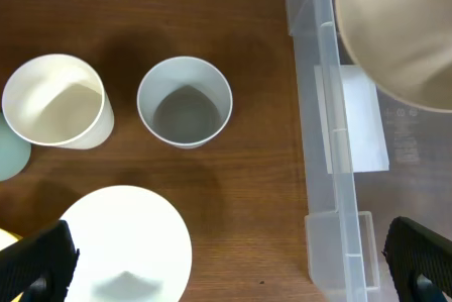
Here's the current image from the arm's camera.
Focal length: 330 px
gripper opening for the whitish cup at [57, 108]:
8.1 centimeters
